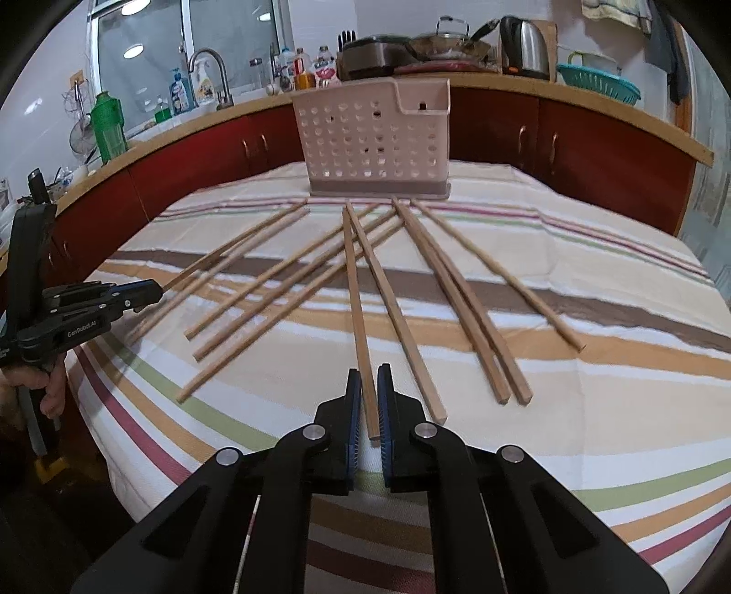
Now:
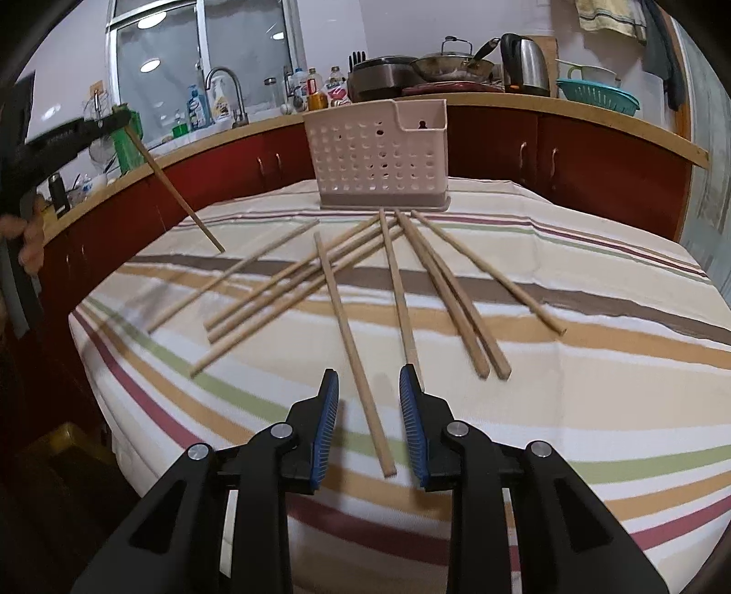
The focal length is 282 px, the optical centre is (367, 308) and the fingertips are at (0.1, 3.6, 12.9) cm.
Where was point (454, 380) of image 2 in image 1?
[471, 406]
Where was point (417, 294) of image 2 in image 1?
[424, 301]
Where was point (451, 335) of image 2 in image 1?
[466, 352]
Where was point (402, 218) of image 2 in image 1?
[401, 208]
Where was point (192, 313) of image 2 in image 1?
[174, 321]
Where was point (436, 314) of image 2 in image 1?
[448, 326]
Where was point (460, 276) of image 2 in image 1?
[471, 279]
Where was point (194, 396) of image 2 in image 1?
[181, 423]
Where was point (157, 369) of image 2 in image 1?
[142, 391]
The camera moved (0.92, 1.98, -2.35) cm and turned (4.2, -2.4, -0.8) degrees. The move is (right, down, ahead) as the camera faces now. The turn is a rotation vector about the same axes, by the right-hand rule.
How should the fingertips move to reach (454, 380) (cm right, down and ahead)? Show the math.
Match in image 1: (471, 406)
Lens distortion: too large to triangulate
Depth ~ 14.3 cm
Right of the camera ~ 4.7 cm
Down from the camera ~ 3.9 cm
From the fingertips = (right, down, depth) - fingertips = (4.7, 3.9, 14.3) - (0.1, 3.6, 12.9) = (4.6, 0.3, 1.4) cm
Between the fingers? maybe
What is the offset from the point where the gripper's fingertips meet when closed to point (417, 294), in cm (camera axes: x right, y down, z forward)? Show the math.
Match in image 1: (424, 301)
Lens distortion: small
Corrected for the turn = (424, 301) rotated by (-4.2, 2.4, 0.8) degrees = (436, 323)
Parallax in y = 323 - 294 = 29 px
Pixels from centre = 323 - 308 = 15 px
Depth = (focal length * move down - pixels from centre * move ahead) / parallax = (282 * 1.98 - 15 * (-2.35)) / 29 = (558.36 - (-35.25)) / 29 = 593.61 / 29 = 20.5 cm
Right of the camera = (x - centre x) * depth / focal length = (417 - 367) * 20.5 / 282 = 3.6 cm
Down from the camera = (y - centre y) * depth / focal length = (294 - 308) * 20.5 / 282 = -1.0 cm
From the fingertips = (right, down, depth) - fingertips = (3.6, -1.0, 20.5) - (0.1, 3.6, 12.9) = (3.5, -4.6, 7.6) cm
Between the fingers? no
